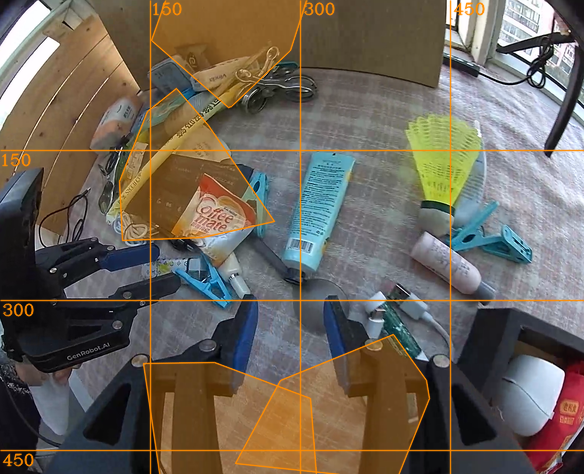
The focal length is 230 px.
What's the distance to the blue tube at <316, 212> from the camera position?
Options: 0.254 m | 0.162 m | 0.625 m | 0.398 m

0.162 m

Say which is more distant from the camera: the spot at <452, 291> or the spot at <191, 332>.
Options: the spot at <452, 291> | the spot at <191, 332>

the spot at <191, 332>

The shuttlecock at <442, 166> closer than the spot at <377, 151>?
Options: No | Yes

Yes

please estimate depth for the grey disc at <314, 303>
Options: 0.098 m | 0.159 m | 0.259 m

0.159 m

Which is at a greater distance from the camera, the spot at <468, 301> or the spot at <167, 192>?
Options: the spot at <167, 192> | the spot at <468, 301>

the spot at <167, 192>

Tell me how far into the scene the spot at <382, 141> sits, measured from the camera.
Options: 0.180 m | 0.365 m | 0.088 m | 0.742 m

0.180 m

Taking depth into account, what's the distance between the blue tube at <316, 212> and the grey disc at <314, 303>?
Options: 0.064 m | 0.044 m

0.064 m

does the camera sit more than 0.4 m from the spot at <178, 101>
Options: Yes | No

No

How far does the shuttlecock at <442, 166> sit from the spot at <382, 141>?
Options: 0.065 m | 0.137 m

0.065 m

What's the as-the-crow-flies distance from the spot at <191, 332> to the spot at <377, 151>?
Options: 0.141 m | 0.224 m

0.224 m

